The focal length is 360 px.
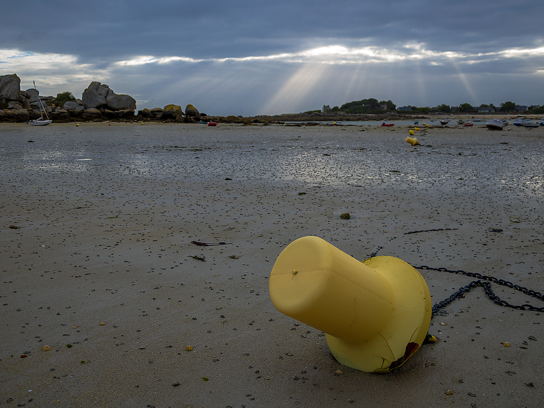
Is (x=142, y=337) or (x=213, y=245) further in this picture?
(x=213, y=245)

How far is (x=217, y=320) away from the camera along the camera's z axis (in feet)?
10.7

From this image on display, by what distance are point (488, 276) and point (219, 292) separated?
3073 millimetres

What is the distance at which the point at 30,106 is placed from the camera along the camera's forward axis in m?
62.1

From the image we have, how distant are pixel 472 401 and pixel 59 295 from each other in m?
3.65

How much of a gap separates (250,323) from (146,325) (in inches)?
35.3

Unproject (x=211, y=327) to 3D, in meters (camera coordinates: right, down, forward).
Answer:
(-0.53, 1.08, 3.16)

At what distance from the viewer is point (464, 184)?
32.9 feet

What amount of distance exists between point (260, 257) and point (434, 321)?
2.25 m

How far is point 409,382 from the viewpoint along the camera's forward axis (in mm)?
2482

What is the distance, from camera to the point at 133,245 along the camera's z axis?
5.08m

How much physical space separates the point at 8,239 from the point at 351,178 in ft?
28.5

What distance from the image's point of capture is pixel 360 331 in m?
2.51

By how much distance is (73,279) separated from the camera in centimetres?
396

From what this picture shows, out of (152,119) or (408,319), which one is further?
(152,119)

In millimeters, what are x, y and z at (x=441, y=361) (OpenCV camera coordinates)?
(1253, 1169, 2684)

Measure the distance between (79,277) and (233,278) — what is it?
1707 millimetres

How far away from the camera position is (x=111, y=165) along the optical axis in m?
13.4

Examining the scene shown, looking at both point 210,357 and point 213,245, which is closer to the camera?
point 210,357

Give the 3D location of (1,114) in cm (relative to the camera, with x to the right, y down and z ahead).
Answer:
(-3935, -1296, 5253)

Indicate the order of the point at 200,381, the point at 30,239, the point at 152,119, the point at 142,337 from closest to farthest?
the point at 200,381 < the point at 142,337 < the point at 30,239 < the point at 152,119

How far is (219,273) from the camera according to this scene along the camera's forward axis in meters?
4.26

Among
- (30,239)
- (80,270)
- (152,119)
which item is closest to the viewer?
(80,270)
